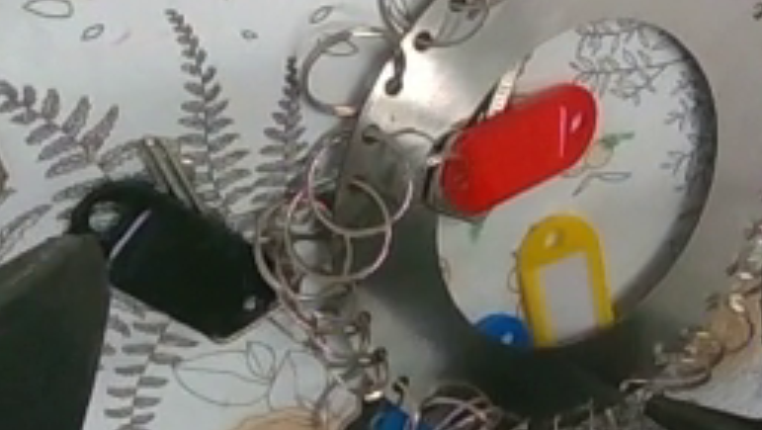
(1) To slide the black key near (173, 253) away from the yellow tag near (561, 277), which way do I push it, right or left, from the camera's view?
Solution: left
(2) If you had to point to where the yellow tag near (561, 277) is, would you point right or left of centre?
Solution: right
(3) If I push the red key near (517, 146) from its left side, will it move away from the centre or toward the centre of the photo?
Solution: away from the centre
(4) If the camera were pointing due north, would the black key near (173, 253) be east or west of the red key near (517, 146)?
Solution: west
